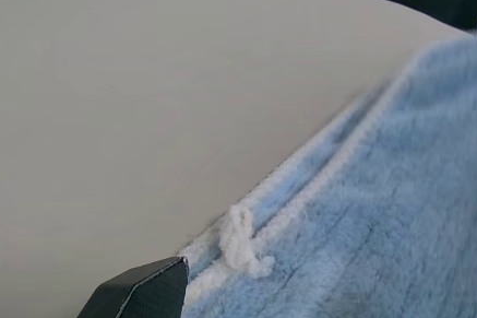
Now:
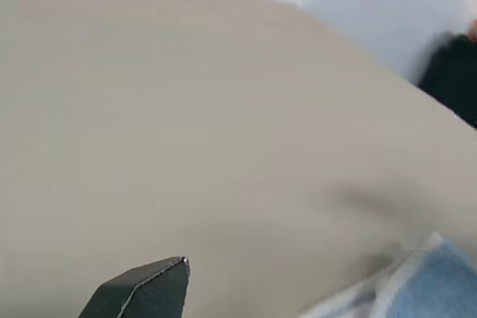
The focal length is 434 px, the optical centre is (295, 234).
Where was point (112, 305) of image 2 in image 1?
on the gripper
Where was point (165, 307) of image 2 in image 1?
on the gripper
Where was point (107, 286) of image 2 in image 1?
on the gripper
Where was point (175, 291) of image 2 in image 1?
on the gripper
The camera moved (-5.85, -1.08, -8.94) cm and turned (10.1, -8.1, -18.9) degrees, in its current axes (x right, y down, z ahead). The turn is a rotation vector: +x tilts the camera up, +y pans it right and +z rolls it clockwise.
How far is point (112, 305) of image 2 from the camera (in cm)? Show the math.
Same point in image 1: it moves with the camera, so can't triangulate
Estimated depth: about 7.1 cm
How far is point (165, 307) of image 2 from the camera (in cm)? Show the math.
Same point in image 1: it moves with the camera, so can't triangulate
Estimated depth: about 8.9 cm
